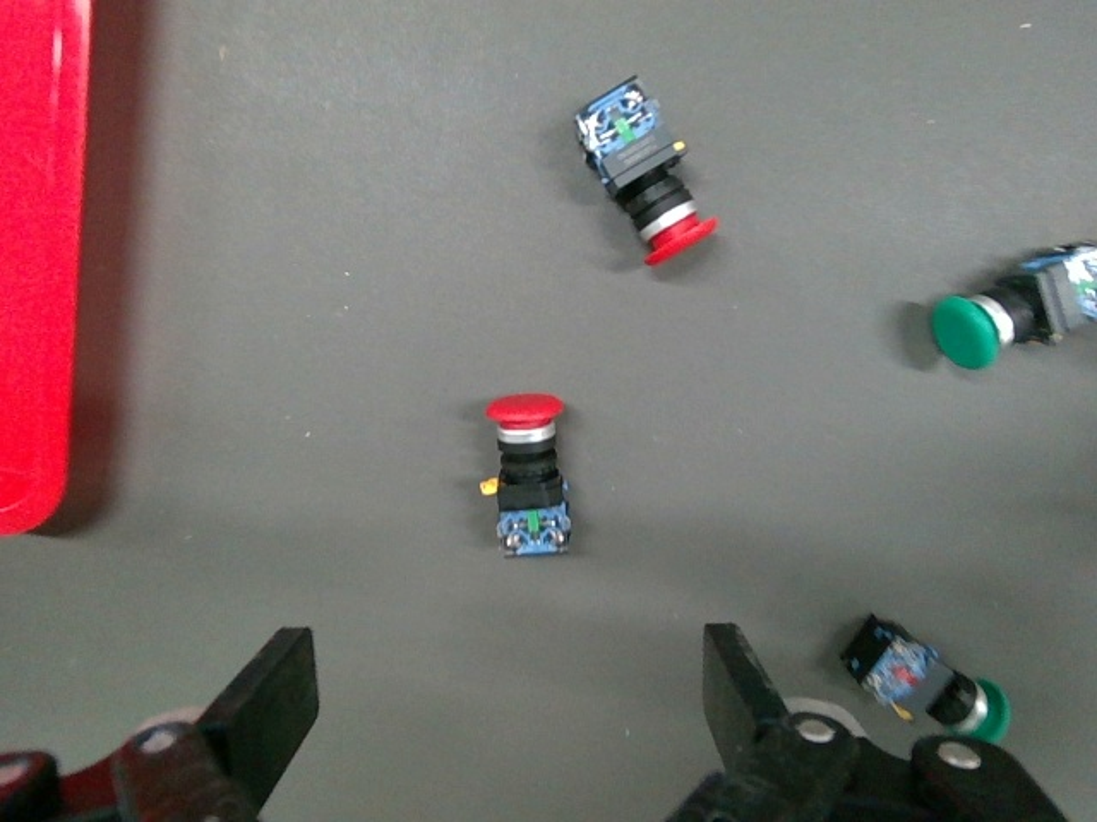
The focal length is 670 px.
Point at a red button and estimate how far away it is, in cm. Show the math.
Location: (527, 471)
Edges: (518, 394), (530, 553)
Span in pixels = √((530 − 518)² + (553 − 394)²) = 159 px
Actual span ≈ 8.0 cm
Depth = focal length × actual span / span in pixels = 670 × 8.0 / 159 = 33.7 cm
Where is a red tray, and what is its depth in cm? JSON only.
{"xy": [36, 257], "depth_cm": 32.5}
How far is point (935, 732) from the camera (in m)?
0.383
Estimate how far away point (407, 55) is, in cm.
31.3
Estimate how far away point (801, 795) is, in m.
0.087
